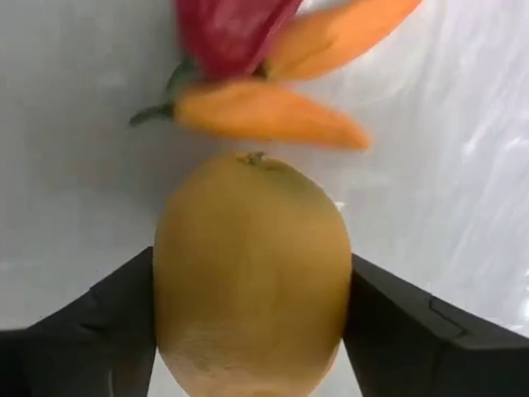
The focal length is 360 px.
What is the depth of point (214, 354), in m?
0.08
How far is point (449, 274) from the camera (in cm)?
14.2
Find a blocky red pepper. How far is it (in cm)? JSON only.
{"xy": [229, 28], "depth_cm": 7.6}
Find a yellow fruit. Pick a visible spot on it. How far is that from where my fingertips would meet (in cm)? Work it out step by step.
Where the fingertips would meet: at (252, 261), depth ≈ 10.9 cm
Yellow fruit: at (254, 246), depth ≈ 7.6 cm
Ahead = object depth − fingertip depth = 7.6 − 10.9 = -3.3 cm
Right of the fingertips ≈ -0.3 cm
Down from the fingertips ≈ -0.9 cm
Distance = √(ahead² + right² + down²) = √((-3.3)² + (-0.3)² + (-0.9)²) = 3.4 cm
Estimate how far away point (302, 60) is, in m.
0.09
